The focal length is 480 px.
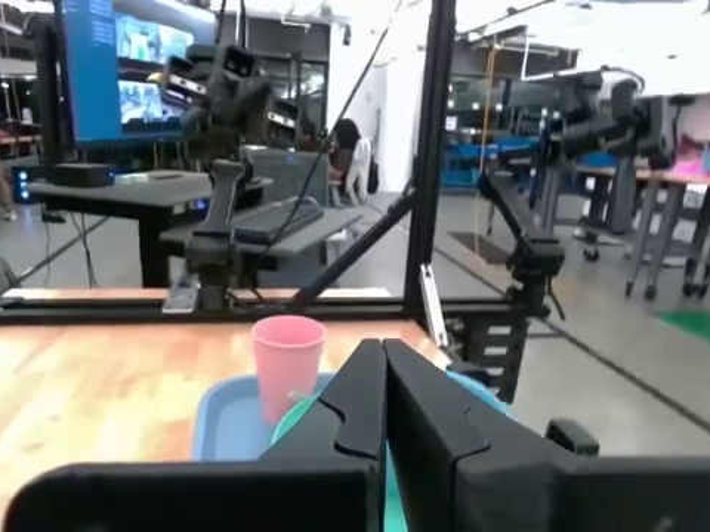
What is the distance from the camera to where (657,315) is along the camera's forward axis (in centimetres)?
346.1

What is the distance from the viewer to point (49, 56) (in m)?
1.120

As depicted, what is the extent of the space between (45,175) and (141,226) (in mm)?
331

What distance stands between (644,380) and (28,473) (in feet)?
9.122

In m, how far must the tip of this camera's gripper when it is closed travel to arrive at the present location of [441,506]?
0.046

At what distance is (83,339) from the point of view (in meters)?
0.718

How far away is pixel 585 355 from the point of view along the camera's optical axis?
2.788m

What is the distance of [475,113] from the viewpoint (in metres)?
5.568

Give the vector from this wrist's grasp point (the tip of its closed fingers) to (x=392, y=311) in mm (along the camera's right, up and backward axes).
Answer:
(64, -64, -784)

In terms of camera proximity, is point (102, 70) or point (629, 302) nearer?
point (102, 70)

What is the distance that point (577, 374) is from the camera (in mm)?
2567

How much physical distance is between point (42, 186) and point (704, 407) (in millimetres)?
2841

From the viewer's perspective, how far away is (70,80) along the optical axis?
1095mm

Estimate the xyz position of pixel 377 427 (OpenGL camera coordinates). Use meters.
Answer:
(0.003, -0.023, -0.067)

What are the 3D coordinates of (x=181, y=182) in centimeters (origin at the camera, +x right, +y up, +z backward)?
(-54.7, 26.3, -148.2)

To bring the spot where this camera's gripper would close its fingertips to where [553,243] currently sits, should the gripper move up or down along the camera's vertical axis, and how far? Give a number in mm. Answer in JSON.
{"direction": "up", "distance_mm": 63}

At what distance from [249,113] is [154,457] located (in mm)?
402

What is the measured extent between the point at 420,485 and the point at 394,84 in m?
5.370

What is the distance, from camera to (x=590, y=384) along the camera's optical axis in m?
2.470

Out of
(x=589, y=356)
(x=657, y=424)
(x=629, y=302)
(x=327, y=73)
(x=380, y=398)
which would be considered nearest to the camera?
(x=380, y=398)

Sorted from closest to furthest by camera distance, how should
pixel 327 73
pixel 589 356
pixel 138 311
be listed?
pixel 138 311
pixel 589 356
pixel 327 73

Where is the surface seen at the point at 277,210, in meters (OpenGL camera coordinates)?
(-0.226, 0.160, -1.381)

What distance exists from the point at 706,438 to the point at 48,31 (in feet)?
8.982

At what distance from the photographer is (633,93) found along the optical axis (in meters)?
0.697

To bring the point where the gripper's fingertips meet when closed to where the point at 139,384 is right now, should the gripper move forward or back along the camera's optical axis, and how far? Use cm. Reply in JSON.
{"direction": "forward", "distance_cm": 49.6}

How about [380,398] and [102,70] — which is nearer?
[380,398]

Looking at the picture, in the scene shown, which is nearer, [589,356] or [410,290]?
[410,290]
